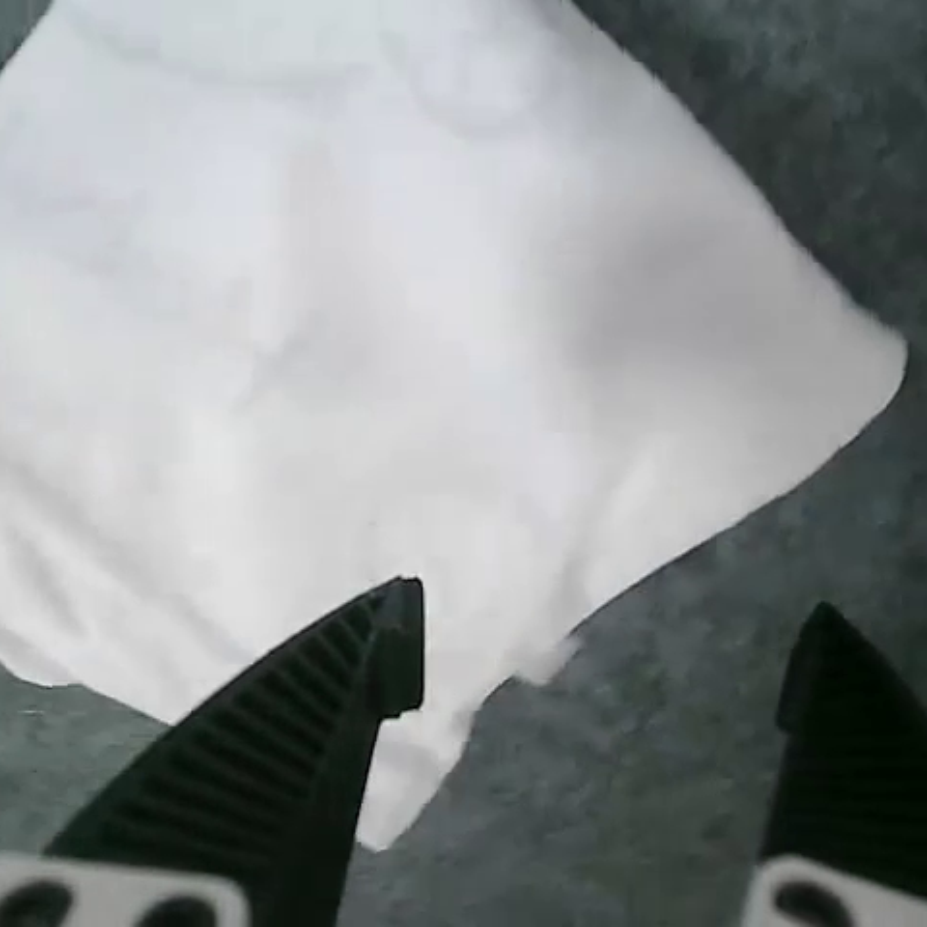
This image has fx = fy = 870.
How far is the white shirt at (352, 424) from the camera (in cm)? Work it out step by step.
Physical span ≈ 17.0 cm
Opposite edges: (10, 64), (569, 652)
Span in the image = √((569 − 10)² + (652 − 64)²) = 811 px
Depth = focal length × physical span / span in the image = 870 × 17.0 / 811 = 18.2 cm
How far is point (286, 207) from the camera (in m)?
0.174
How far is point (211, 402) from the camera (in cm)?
18.8
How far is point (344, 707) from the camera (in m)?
0.102
